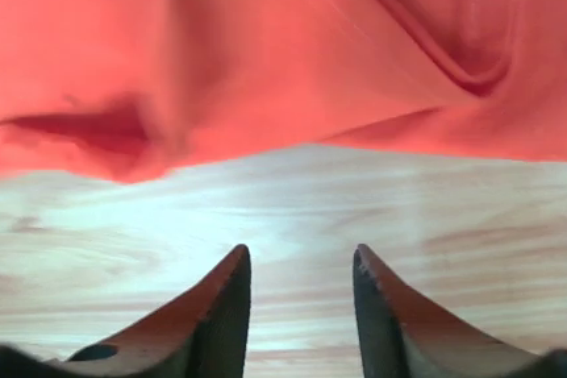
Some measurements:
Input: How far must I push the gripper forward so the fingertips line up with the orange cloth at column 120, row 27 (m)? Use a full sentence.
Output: Only counting the approach direction, the orange cloth at column 120, row 27 is forward of the fingertip plane by 0.086 m.
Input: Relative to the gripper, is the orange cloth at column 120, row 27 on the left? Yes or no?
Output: yes
